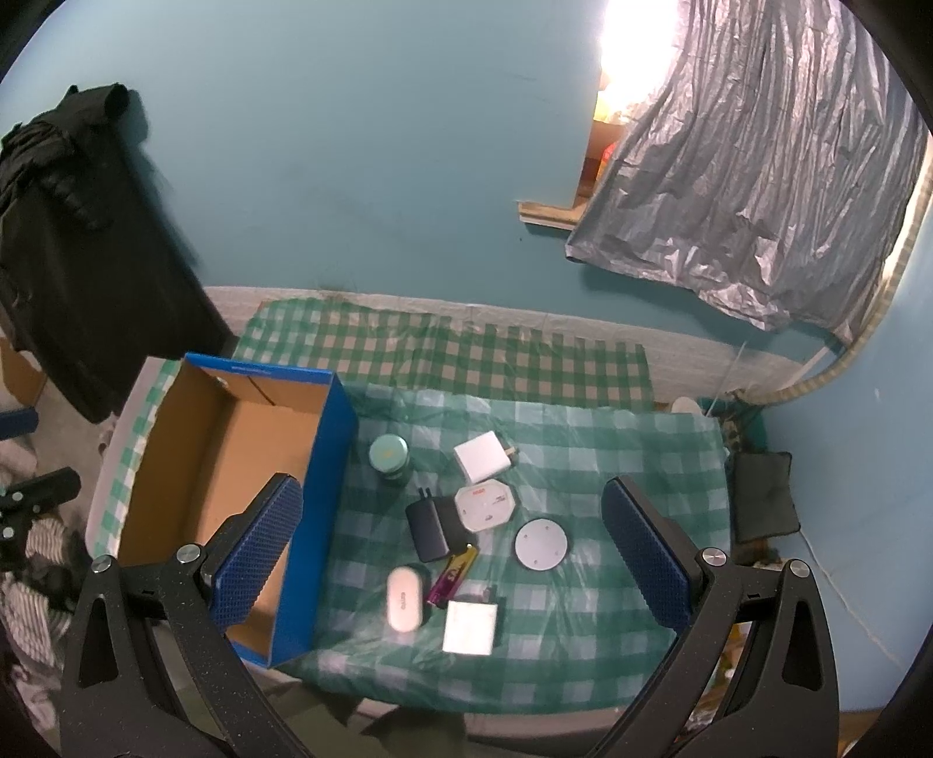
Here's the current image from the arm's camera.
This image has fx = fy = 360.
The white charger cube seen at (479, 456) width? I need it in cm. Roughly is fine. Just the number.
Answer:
5
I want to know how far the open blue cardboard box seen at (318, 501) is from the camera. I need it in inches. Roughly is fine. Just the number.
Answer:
13
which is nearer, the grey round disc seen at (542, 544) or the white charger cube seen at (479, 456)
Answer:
grey round disc
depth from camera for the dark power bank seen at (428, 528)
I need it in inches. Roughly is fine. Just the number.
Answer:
13
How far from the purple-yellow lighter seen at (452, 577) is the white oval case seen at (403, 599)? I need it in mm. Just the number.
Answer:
58
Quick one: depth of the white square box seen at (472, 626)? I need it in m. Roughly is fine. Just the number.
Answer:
0.30
